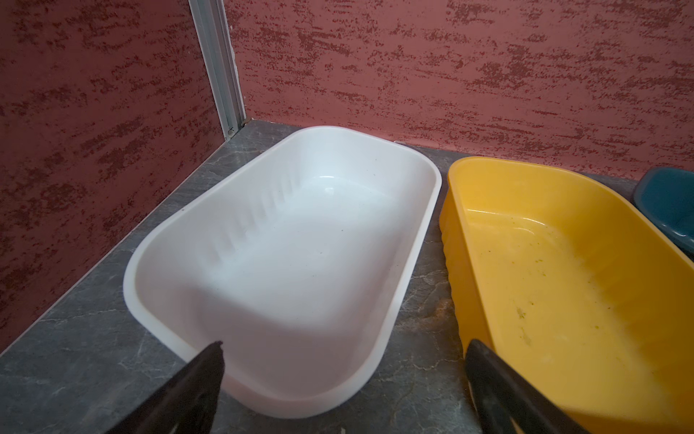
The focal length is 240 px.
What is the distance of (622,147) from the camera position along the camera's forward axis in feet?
1.252

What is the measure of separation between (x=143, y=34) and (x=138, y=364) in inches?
12.87

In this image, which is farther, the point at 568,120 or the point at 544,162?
the point at 544,162

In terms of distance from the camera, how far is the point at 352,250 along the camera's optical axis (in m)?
0.242

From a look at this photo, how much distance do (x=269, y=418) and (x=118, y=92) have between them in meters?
0.337

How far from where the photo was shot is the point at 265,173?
0.787ft

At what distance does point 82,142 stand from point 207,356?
0.287 metres

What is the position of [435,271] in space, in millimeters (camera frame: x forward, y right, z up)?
(235, 88, -51)

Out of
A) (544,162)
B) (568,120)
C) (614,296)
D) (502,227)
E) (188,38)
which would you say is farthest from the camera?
(544,162)

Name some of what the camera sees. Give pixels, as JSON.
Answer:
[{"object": "teal tub", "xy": [665, 201]}]

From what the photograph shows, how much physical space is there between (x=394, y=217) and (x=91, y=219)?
32.8 cm

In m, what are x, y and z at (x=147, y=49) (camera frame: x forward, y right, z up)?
(0.291, -0.236, 0.185)

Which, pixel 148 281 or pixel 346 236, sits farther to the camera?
pixel 346 236

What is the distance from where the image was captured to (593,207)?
242 millimetres

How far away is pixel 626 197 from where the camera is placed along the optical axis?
34.2 centimetres

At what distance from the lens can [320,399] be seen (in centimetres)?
10.5

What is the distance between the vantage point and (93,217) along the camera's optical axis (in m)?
0.263

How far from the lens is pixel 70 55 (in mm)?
221
